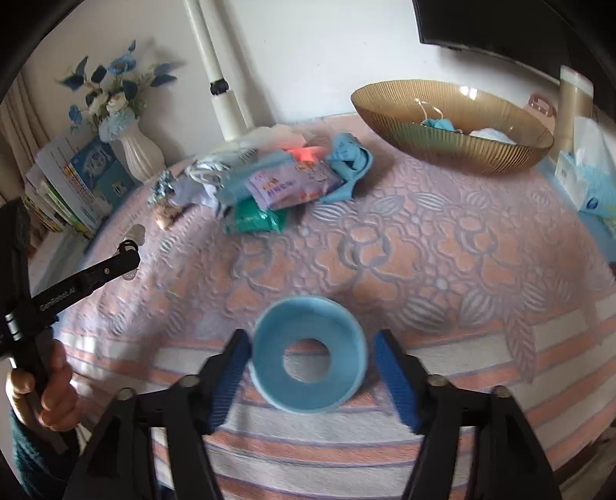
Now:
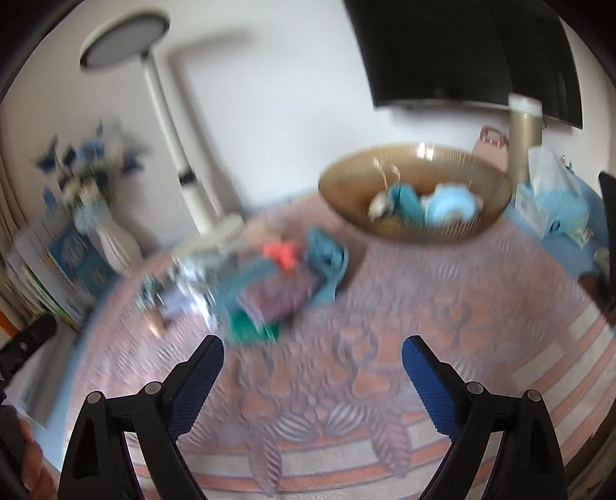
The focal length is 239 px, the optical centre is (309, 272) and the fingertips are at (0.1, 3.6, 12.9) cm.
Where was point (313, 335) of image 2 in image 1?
[321, 232]
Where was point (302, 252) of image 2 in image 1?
[324, 156]
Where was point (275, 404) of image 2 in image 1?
[264, 297]
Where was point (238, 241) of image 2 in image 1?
[261, 141]
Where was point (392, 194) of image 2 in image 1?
[430, 121]
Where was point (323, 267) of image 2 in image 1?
[344, 168]
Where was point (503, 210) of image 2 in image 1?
[542, 157]
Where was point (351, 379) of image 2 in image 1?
[354, 282]
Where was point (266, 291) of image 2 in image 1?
[278, 179]
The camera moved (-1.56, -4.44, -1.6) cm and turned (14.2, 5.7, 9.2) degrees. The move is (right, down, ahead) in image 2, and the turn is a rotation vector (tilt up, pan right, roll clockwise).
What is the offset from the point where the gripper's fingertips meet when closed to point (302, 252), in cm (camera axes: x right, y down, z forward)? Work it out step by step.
Match in image 1: (324, 156)
Lens distortion: too large to triangulate
Depth ≈ 30.4 cm
Right of the camera = (x − centre x) × depth ÷ focal length = (302 − 309) × 30.4 ÷ 239 = -0.9 cm
Down from the camera = (y − centre y) × depth ÷ focal length = (252 − 272) × 30.4 ÷ 239 = -2.5 cm
Offset = (right, down, depth) − fingertips = (-0.9, -2.5, 30.4) − (0.1, 3.6, 12.9) = (-1.0, -6.1, 17.5) cm
Is that point where the fingertips would close? no
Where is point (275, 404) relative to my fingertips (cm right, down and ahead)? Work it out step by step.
Match in image 1: (264, 297)
Lens distortion: too large to triangulate
Depth ≈ 18.0 cm
Right of the camera ≈ -2.9 cm
Down from the camera ≈ 11.3 cm
Offset = (right, down, depth) − fingertips = (-2.9, 11.3, 18.0) − (0.1, 3.6, 12.9) = (-3.0, 7.7, 5.1) cm
Is that point where the fingertips would close? no
